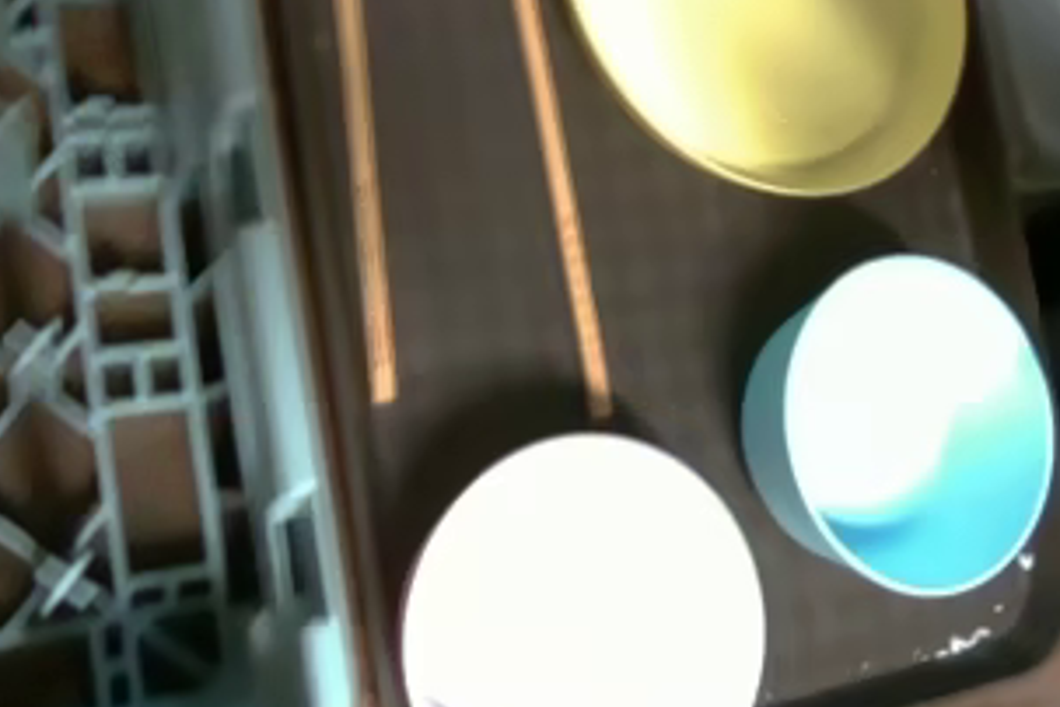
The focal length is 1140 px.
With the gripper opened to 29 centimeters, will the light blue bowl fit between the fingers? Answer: Yep
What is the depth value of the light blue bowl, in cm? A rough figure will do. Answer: 42 centimeters
